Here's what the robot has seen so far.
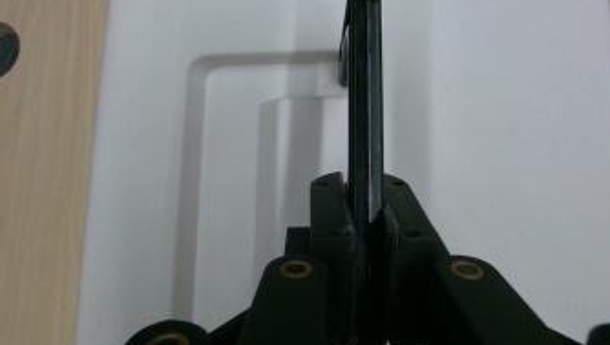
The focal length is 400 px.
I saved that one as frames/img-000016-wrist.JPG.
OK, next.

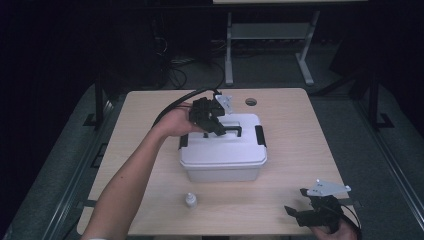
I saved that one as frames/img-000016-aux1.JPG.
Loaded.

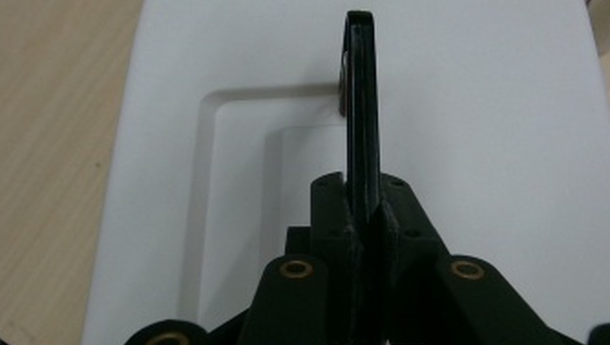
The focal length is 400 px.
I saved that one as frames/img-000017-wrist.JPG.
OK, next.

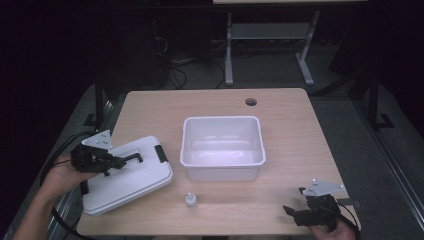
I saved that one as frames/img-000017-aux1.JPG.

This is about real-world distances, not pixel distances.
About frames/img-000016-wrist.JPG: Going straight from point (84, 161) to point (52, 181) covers 29 mm.
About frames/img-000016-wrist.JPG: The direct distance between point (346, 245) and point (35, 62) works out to 337 mm.
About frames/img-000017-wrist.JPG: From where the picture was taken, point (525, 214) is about 110 mm away.
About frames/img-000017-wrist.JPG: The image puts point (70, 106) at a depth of 269 mm.
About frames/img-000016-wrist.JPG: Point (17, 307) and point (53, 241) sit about 52 mm from each other.
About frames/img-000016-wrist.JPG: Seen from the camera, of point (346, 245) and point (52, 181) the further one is point (52, 181).
